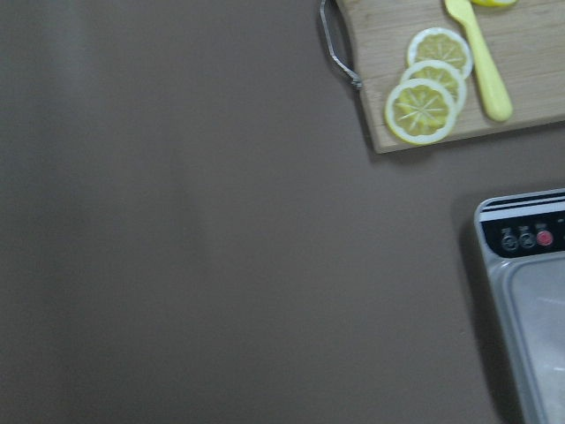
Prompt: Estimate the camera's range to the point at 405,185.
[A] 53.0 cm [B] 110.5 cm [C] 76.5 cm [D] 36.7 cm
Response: [D]

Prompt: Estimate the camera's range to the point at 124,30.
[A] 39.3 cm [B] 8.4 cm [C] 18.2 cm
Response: [A]

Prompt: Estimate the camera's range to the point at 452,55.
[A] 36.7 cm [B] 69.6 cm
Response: [A]

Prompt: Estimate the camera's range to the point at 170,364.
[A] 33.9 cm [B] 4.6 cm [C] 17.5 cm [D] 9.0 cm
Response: [A]

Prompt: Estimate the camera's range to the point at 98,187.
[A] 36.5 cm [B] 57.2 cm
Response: [A]

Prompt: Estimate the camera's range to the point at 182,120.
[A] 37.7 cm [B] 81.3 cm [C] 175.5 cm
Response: [A]

